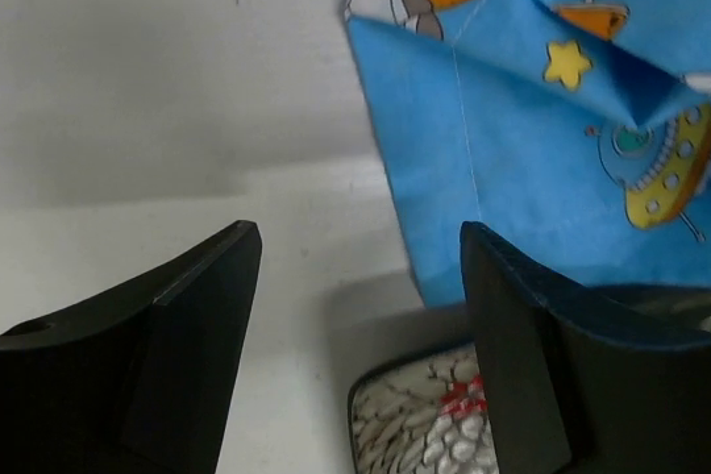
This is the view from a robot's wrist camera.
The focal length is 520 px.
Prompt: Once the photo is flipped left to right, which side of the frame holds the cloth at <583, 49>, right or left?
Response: Left.

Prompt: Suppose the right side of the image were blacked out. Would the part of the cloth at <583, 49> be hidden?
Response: Yes.

